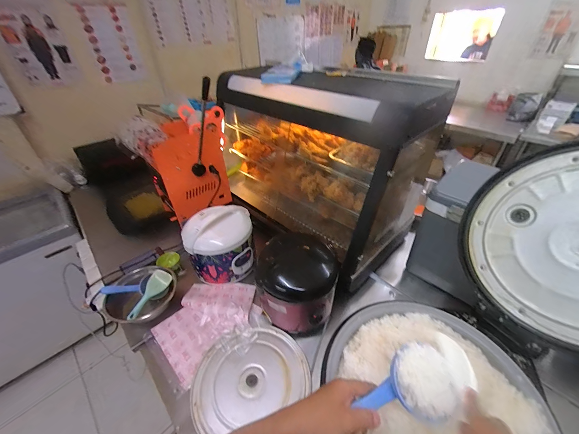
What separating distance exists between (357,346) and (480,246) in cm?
35.2

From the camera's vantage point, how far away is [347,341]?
528 mm

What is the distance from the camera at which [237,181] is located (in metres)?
1.397

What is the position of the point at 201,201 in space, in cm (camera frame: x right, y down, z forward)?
(-40.4, -7.1, 117.1)

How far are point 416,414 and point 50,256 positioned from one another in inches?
75.40

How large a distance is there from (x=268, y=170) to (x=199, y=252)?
0.590m

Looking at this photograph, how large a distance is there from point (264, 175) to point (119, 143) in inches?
25.15

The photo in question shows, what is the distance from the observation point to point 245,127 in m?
1.401

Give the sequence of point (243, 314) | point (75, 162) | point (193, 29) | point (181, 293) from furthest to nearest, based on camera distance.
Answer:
point (193, 29) > point (75, 162) > point (181, 293) > point (243, 314)

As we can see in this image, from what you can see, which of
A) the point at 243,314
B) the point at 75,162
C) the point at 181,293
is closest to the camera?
the point at 243,314

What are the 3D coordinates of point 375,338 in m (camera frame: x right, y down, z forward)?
(0.176, 0.248, 0.520)

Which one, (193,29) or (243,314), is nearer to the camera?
(243,314)

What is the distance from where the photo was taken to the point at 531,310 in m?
0.489

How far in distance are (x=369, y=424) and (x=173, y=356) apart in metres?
0.687

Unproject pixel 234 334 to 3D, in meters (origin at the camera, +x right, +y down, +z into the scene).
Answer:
(-0.183, 0.389, 0.841)

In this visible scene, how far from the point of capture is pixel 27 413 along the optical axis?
1.601m

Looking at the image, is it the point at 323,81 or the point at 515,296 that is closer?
the point at 515,296

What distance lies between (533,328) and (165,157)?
1.172m

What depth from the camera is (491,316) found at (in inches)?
20.78

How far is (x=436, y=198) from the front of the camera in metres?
0.830

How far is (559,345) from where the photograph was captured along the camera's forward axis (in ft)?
1.498

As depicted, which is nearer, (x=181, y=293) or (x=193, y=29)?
(x=181, y=293)

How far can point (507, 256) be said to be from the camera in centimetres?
53.1
